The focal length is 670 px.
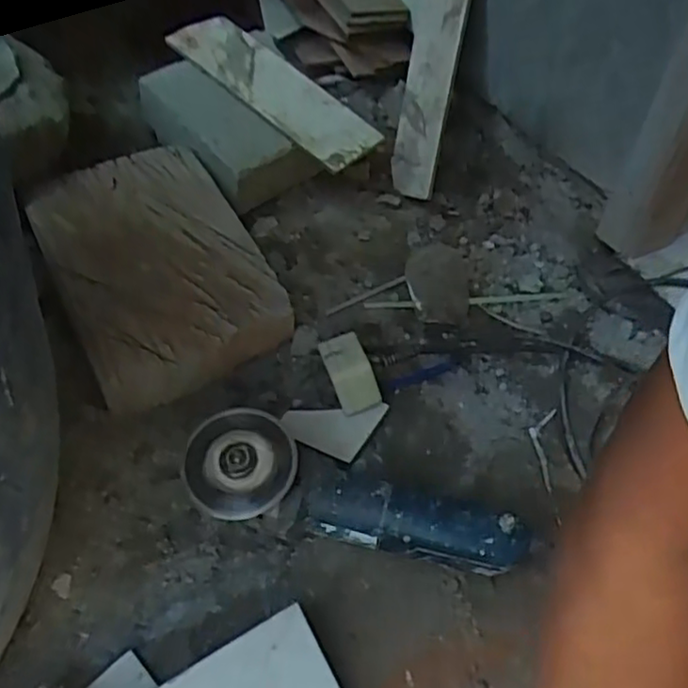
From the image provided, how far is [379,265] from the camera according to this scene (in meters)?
0.821

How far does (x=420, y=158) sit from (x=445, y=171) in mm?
50

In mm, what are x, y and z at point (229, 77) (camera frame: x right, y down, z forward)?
(-152, -353, 890)

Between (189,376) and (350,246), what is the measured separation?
289 mm

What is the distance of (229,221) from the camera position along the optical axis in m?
0.756

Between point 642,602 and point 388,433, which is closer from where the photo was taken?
point 642,602

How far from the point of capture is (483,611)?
1.855 ft

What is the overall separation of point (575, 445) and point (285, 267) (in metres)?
0.386

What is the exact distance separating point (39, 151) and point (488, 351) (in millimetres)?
548

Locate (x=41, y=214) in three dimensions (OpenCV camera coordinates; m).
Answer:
(-0.337, -0.145, 0.751)

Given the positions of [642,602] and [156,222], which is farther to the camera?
[156,222]

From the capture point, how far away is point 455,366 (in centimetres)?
73.6

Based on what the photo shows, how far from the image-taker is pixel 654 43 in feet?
2.119

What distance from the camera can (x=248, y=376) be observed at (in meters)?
0.721

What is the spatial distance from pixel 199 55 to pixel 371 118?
26.7 centimetres

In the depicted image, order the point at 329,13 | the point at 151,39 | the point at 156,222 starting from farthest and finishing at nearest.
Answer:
the point at 329,13, the point at 151,39, the point at 156,222

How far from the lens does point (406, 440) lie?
677 millimetres

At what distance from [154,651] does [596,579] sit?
1.256 feet

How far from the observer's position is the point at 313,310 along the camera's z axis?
77.3 centimetres

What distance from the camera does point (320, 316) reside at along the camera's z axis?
76.7 centimetres

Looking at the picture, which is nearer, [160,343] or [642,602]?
[642,602]

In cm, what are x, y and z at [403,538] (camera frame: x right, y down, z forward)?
(4.9, 16.0, 55.2)

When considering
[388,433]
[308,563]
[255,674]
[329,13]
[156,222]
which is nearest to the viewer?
[255,674]
